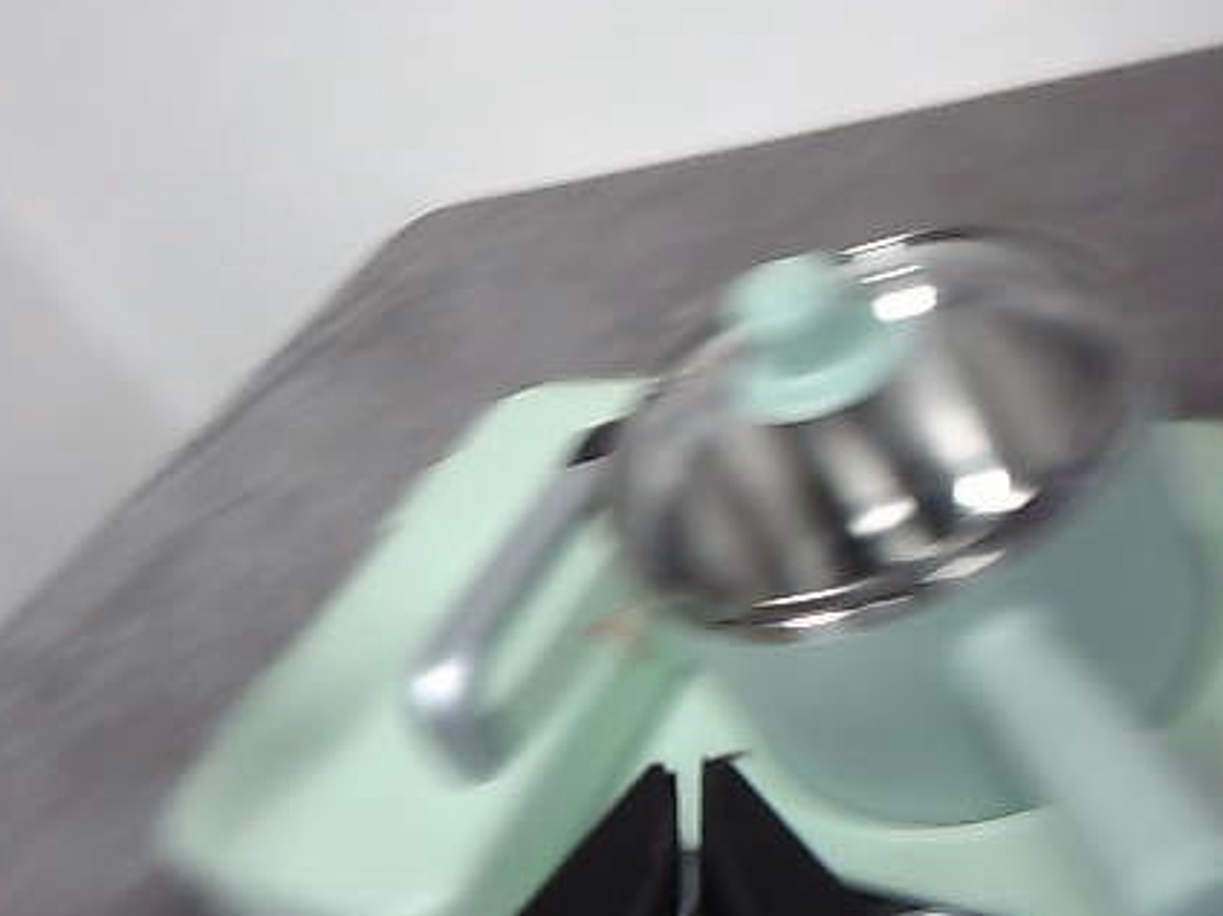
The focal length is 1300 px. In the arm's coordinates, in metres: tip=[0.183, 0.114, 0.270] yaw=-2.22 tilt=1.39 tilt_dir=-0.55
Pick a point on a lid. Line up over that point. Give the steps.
Lid: at (891, 455)
Where the gripper would land: below the picture
Gap right in the picture: about 0.007 m
Gap up in the picture: about 0.209 m
Picture right, in the arm's axes = (cos(yaw), sin(yaw)) = (cos(-2.22), sin(-2.22)) = (-0.605, -0.797)
Picture up, in the arm's axes = (-sin(yaw), cos(yaw)) = (0.797, -0.605)
Move = gap right * picture right + gap up * picture up = 0.007 * (-0.605, -0.797) + 0.209 * (0.797, -0.605) = (0.162, -0.132) m
New position = tip + move = (0.183, 0.114) + (0.162, -0.132) = (0.345, -0.018) m
Distance to move = sqrt(0.162^2 + (-0.132)^2) = 0.209 m
Lined up already (within 0.02 m)? 0.209 >= 0.02, so no
